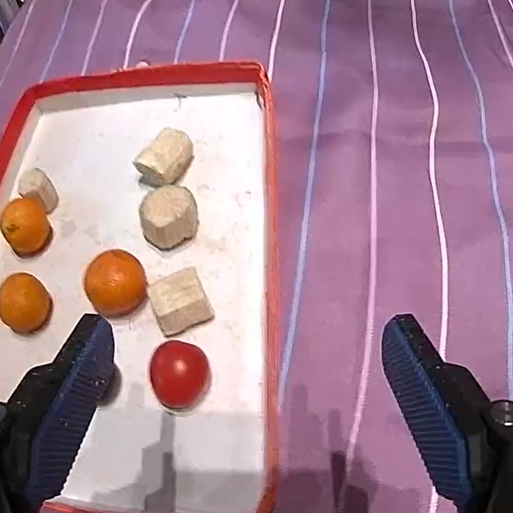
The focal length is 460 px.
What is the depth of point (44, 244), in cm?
28.6
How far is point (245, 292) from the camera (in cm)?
25.5
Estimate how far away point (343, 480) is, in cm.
19.1
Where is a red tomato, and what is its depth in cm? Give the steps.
Location: (178, 368)
Edges: (149, 374), (209, 374)
Size in the image = 209 - 149 = 60 px
True size ~ 2.9 cm
Distance = focal length * true size / size in the image = 460 * 2.9 / 60 = 22.2 cm
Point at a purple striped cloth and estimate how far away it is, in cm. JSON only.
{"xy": [446, 81], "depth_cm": 33.7}
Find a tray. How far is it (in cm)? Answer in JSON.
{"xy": [149, 465], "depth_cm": 20.3}
